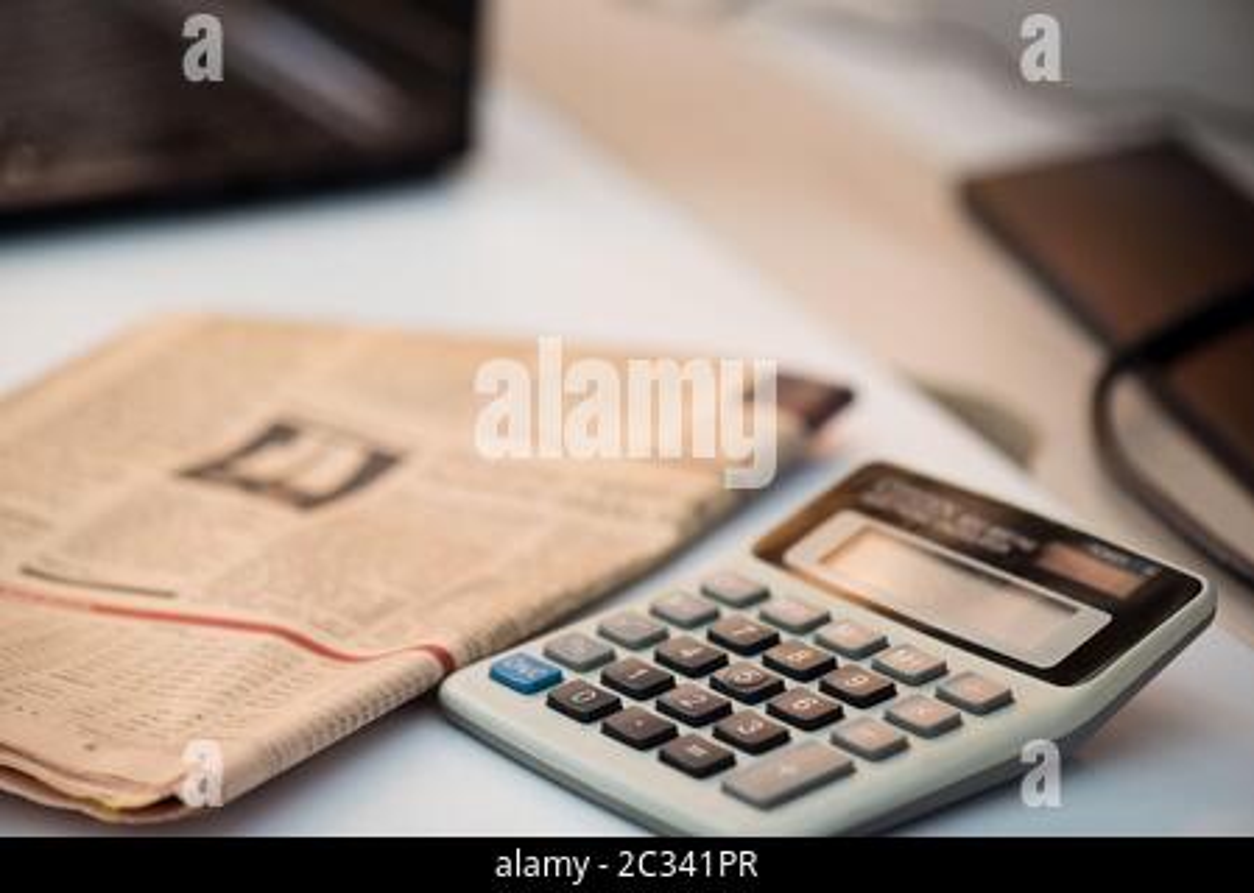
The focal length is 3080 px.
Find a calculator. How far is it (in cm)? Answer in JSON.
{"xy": [839, 665], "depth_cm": 57.9}
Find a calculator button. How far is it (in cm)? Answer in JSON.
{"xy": [788, 774], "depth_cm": 54.2}
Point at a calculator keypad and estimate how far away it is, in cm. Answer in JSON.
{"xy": [758, 673], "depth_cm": 57.6}
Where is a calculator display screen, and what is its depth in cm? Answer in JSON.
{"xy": [978, 570], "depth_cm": 60.5}
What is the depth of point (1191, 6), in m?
0.884
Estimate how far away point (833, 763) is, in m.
0.545
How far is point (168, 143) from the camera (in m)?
0.828
